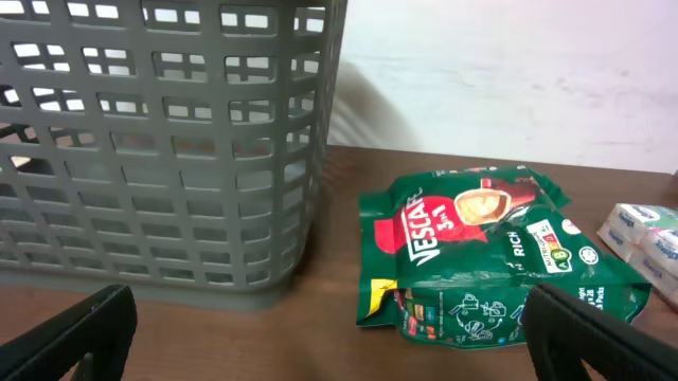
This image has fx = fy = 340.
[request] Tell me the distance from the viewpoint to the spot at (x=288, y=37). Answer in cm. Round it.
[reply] 17 cm, roughly.
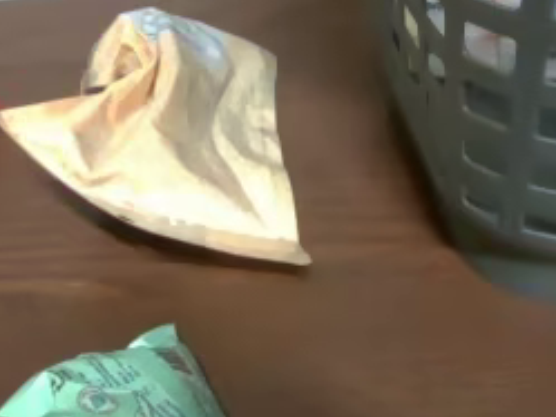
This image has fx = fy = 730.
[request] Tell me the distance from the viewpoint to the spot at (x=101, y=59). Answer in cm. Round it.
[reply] 39 cm, roughly.
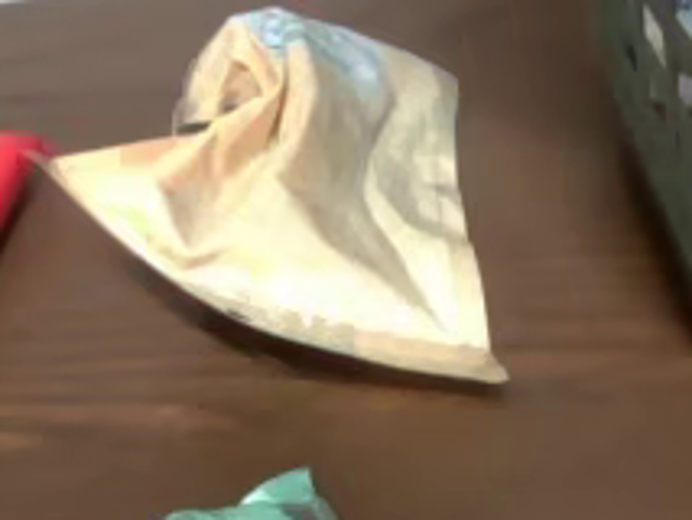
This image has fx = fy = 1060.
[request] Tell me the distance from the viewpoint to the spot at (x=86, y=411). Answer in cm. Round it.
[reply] 35 cm, roughly.
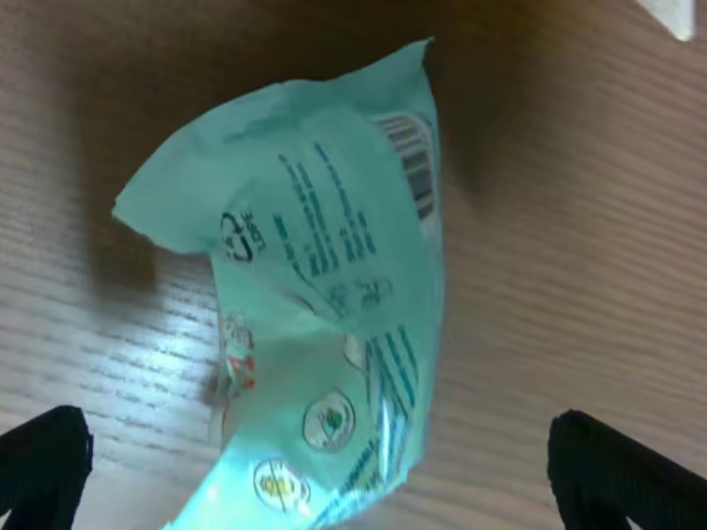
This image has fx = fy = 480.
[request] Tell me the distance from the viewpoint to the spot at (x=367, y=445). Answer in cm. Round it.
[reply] 10 cm, roughly.
